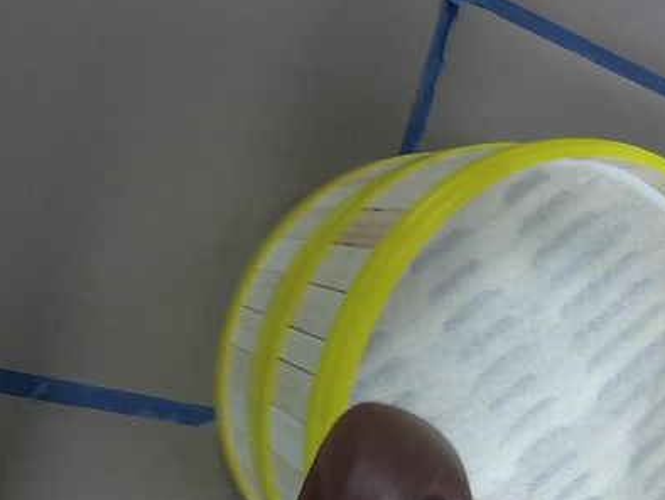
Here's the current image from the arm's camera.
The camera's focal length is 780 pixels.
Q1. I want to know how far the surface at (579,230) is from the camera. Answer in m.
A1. ~0.323 m

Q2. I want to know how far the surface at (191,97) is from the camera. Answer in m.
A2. ~0.355 m

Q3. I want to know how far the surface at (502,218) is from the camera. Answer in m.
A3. ~0.306 m

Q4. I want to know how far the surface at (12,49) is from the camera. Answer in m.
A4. ~0.325 m

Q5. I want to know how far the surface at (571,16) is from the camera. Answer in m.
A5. ~0.435 m

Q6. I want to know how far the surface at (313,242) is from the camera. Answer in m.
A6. ~0.317 m

